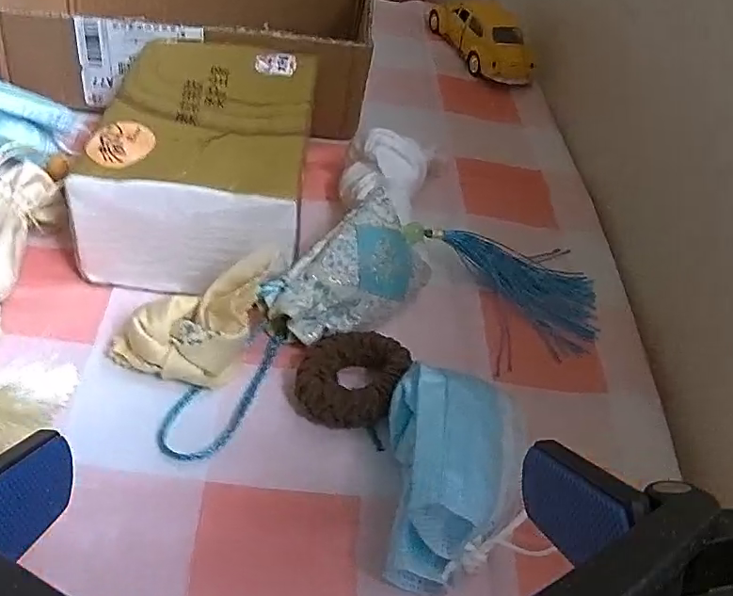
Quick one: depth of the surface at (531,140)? 443 millimetres
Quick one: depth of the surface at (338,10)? 473 millimetres
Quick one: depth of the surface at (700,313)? 293 millimetres
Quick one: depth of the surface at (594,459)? 272 millimetres
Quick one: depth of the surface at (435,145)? 417 millimetres
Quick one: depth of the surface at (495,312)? 323 millimetres
